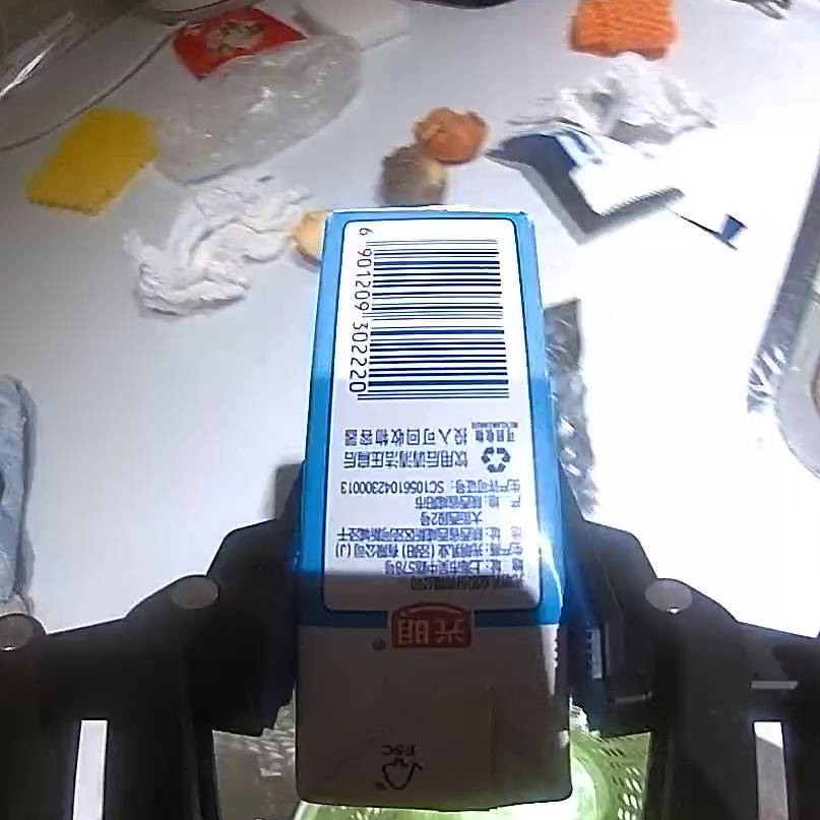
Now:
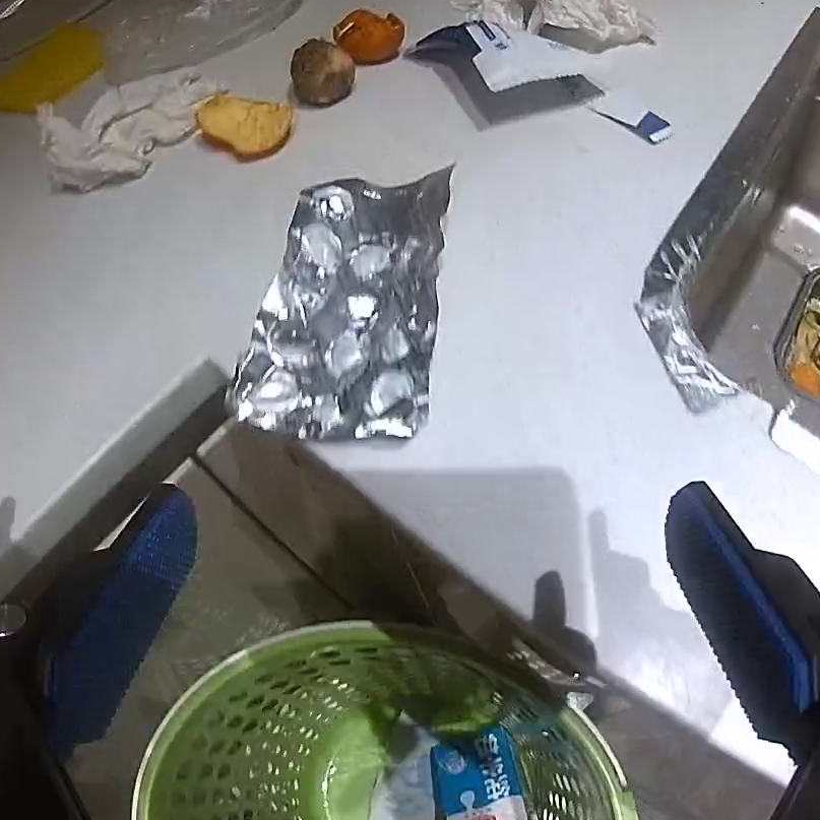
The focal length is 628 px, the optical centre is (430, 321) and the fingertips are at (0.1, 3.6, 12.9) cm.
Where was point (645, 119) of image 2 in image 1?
[725, 223]
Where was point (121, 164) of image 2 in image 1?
[222, 291]
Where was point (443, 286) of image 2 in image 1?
[584, 420]
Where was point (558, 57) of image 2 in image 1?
[647, 167]
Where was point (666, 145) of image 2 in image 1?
[744, 249]
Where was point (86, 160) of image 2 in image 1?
[184, 289]
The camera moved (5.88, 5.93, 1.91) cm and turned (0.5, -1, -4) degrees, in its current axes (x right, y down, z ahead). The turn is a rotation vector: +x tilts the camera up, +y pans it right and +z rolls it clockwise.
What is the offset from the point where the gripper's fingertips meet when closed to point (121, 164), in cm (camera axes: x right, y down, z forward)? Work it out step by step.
In image 1: (222, 291)
Lens distortion: too large to triangulate
Estimated depth ≈ 28.4 cm
Right of the camera ≈ -15.7 cm
Down from the camera ≈ -8.0 cm
From the fingertips = (right, down, depth) - fingertips = (-15.7, -8.0, 28.4) - (0.1, 3.6, 12.9) = (-15.8, -11.6, 15.5) cm
Would the fingertips close on that exact spot? no
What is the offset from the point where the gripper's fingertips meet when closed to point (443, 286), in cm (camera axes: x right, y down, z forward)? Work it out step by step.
In image 1: (584, 420)
Lens distortion: small
With the camera's turn undone = (584, 420) rotated by (-0.5, 1, 4) degrees = (588, 437)
Shift in y = 437 - 286 = 151 px
Pixels from centre = 437 - 321 = 116 px
Depth = (focal length × move down - pixels from centre × move ahead) / shift = (628 × 5.93 - 116 × 1.91) / 151 = (3724.04 - 221.56) / 151 = 3502.48 / 151 = 23.2 cm
Right of the camera = (x - centre x) × depth / focal length = (443 - 430) × 23.2 / 628 = 0.5 cm
Down from the camera = (y - centre y) × depth / focal length = (286 - 321) × 23.2 / 628 = -1.3 cm
From the fingertips = (right, down, depth) - fingertips = (0.5, -1.3, 23.2) - (0.1, 3.6, 12.9) = (0.4, -4.9, 10.3) cm
Would the fingertips close on that exact spot? no
